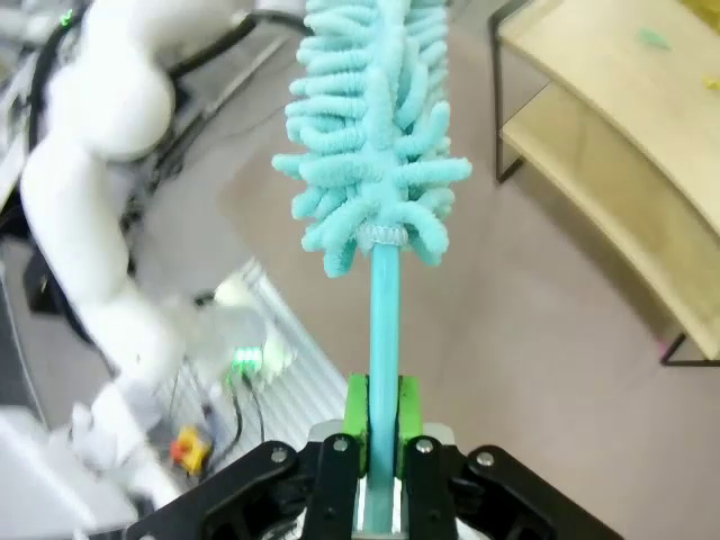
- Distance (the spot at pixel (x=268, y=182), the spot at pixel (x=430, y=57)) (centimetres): 70.8
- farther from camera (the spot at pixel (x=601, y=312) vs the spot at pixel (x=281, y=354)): spot at pixel (x=281, y=354)
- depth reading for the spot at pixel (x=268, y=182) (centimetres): 80.8
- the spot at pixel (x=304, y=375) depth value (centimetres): 71.9
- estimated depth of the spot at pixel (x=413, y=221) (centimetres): 13.2
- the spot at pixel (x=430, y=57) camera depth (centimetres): 13.9
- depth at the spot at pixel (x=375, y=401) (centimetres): 13.5
